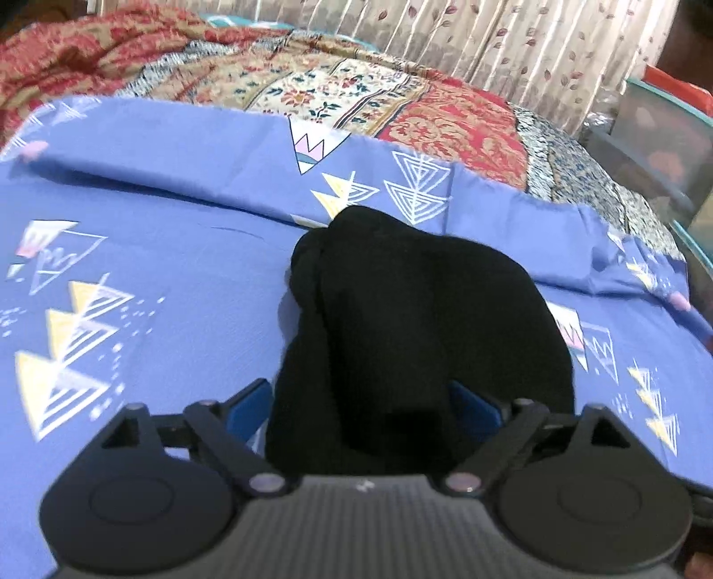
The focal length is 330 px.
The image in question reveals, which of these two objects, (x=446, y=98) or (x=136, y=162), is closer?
(x=136, y=162)

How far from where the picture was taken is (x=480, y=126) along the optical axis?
0.483m

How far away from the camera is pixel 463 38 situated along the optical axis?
0.801 m

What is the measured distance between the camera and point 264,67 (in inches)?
15.50

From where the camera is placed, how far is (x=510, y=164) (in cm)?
45.3

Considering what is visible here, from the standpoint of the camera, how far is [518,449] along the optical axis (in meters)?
0.069

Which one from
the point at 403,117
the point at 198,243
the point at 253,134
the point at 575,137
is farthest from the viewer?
the point at 575,137

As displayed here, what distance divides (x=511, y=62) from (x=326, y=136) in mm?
985

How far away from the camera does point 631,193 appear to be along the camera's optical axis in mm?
676

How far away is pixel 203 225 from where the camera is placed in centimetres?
28.8

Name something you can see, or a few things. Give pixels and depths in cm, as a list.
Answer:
- blue bedsheet (187, 250): 26.1 cm

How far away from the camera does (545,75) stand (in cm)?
86.3

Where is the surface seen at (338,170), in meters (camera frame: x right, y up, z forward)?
(-0.032, 0.162, 0.367)

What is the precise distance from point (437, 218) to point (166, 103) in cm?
40.9

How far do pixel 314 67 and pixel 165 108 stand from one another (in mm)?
252

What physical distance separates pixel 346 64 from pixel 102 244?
1.689 feet

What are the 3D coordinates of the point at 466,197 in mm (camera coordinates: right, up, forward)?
(124, 136, 382)

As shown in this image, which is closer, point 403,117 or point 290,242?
point 290,242
